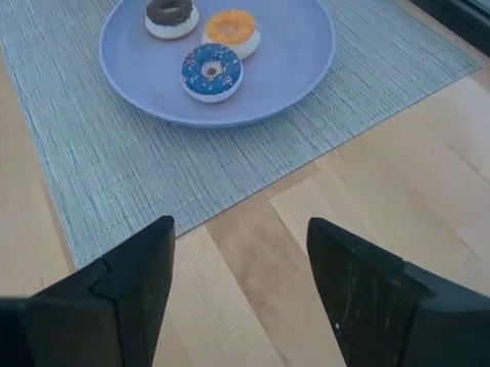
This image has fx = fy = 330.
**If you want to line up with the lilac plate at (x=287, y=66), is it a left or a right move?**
Right.

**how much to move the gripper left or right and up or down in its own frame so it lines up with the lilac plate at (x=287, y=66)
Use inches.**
2.1 in right, 2.0 in up.

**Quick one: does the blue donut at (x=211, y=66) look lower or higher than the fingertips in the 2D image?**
Higher.

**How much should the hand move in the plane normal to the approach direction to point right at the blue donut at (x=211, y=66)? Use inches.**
0.5 in left, 2.0 in up.

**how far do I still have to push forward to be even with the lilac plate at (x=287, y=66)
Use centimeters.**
20.9 cm.

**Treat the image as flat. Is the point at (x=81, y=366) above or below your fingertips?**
Below.

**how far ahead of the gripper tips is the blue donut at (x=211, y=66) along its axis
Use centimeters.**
18.5 cm.

